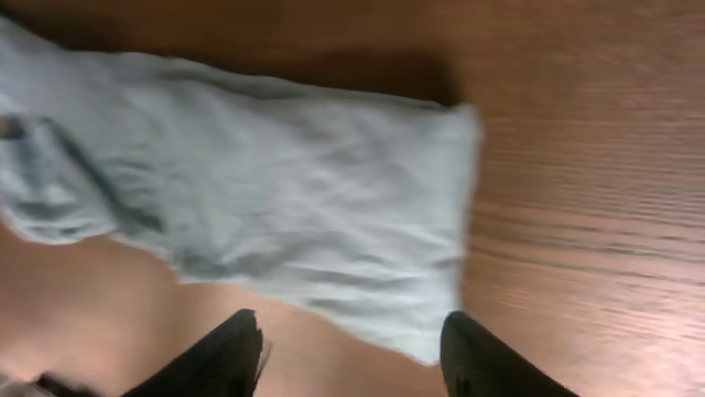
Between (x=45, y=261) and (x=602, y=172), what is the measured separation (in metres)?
0.570

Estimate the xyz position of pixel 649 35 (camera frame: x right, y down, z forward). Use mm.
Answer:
(113, -60, 133)

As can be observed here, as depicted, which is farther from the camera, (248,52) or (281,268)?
(281,268)

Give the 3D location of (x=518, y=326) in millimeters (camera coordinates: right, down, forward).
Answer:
(92, 71, 194)

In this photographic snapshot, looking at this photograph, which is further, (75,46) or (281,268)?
(75,46)

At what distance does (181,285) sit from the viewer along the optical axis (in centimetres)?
32.3

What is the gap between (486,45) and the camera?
157 mm

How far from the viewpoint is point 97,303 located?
411 millimetres

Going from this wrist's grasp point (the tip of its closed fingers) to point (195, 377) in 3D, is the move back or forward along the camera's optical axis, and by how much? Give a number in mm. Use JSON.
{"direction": "back", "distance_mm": 35}

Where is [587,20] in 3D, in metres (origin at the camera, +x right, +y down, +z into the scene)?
(0.094, -0.069, 0.139)

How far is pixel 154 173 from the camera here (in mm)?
258

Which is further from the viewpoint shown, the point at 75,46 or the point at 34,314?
the point at 34,314

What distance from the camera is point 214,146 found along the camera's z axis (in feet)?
0.722

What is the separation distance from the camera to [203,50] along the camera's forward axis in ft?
0.743

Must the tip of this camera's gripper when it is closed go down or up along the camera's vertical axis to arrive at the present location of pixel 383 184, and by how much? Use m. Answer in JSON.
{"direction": "up", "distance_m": 0.041}

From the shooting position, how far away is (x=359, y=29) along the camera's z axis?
17.9 cm

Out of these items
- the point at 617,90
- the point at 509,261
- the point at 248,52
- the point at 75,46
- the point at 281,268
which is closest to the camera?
the point at 617,90

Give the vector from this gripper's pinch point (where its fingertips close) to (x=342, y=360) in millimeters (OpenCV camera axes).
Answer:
(-5, 85, 168)

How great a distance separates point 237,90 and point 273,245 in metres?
0.100

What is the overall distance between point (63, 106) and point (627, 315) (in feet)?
1.256

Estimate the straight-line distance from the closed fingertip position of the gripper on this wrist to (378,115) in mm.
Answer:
108

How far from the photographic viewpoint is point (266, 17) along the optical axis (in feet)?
0.656

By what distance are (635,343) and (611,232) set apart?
0.059 m

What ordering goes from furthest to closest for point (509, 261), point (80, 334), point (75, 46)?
1. point (80, 334)
2. point (75, 46)
3. point (509, 261)

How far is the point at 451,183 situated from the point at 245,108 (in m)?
0.121

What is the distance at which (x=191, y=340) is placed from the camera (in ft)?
1.137

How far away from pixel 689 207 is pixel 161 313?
0.404 meters
